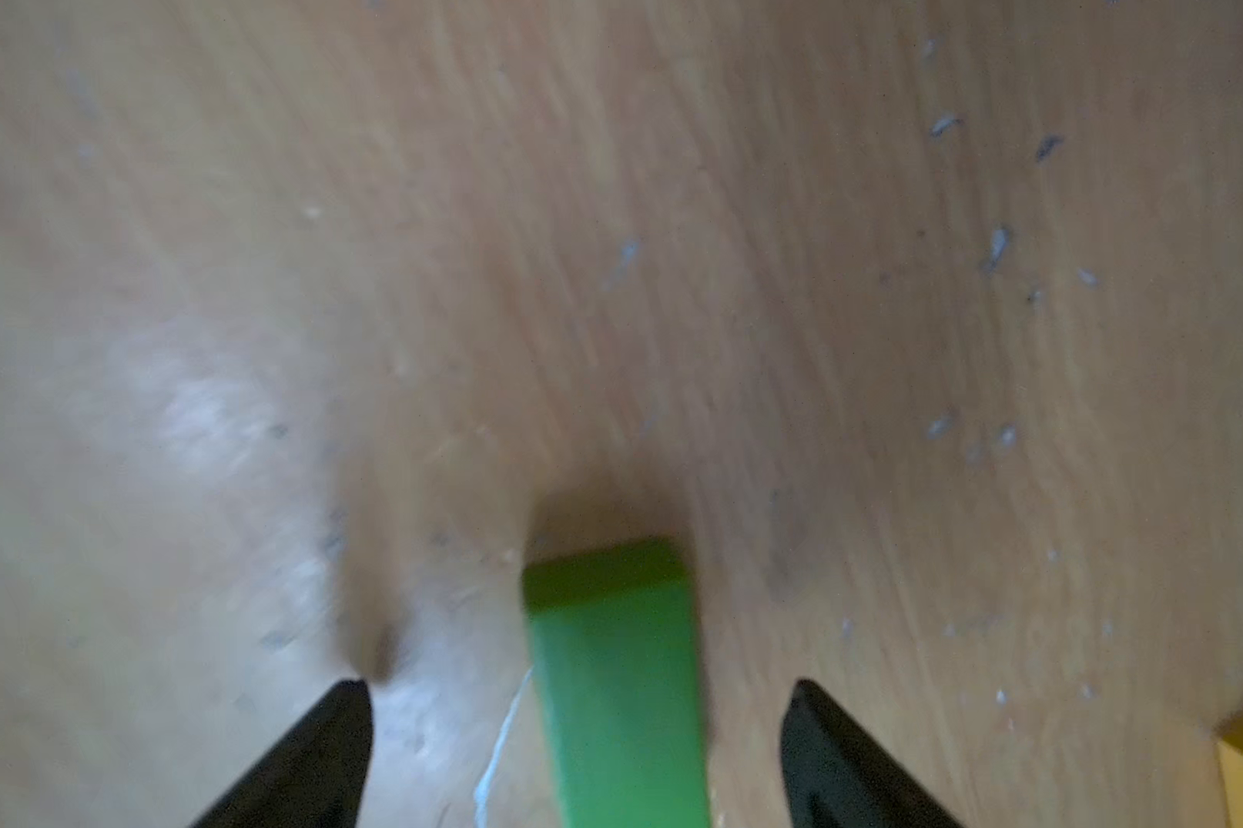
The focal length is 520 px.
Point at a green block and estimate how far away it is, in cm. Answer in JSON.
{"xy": [611, 612], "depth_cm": 9.0}
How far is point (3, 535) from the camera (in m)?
0.085
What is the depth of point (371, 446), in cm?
9.0
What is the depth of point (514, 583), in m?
0.100
